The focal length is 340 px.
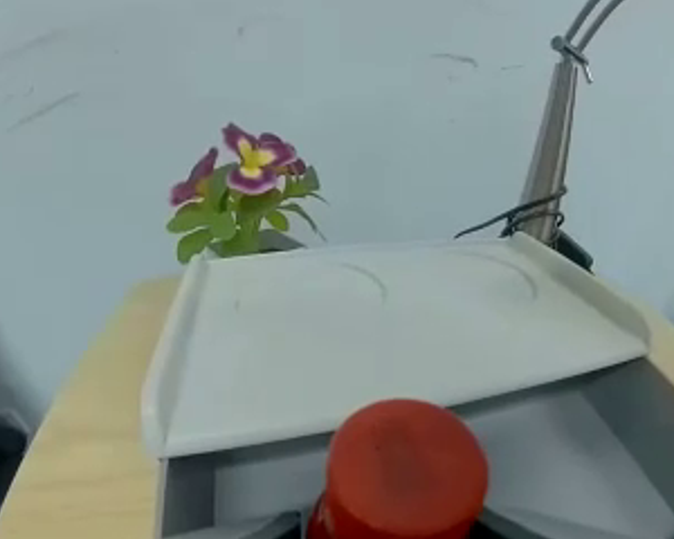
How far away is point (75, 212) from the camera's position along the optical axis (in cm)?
50.8

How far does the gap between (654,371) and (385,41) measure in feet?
1.752

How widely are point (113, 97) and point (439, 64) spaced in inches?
18.99

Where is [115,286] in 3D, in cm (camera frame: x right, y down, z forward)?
(-39.6, 1.6, 56.9)

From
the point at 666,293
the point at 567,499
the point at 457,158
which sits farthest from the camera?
the point at 666,293

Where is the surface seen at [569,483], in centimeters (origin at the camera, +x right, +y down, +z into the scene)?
(12.6, 11.2, 13.4)

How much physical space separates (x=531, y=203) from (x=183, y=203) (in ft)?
1.002

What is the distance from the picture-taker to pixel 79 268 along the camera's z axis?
54.5 centimetres

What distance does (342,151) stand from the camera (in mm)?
540

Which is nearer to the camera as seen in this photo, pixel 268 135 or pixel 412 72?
pixel 268 135

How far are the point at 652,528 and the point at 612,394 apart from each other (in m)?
0.086

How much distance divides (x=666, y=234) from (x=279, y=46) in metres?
1.026

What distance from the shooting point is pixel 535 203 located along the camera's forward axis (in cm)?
30.1

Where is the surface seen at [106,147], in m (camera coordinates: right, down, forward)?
(-0.349, -0.198, 0.481)

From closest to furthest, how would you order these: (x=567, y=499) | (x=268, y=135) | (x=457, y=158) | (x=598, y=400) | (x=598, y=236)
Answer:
1. (x=567, y=499)
2. (x=598, y=400)
3. (x=268, y=135)
4. (x=457, y=158)
5. (x=598, y=236)

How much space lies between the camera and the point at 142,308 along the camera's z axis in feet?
1.100

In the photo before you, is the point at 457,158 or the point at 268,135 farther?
the point at 457,158

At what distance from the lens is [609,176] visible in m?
0.620

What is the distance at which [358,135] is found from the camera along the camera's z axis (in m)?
0.533

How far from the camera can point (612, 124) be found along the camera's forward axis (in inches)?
22.45

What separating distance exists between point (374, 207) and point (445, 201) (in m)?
0.132

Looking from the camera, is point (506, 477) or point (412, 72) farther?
point (412, 72)

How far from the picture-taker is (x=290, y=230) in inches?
22.81
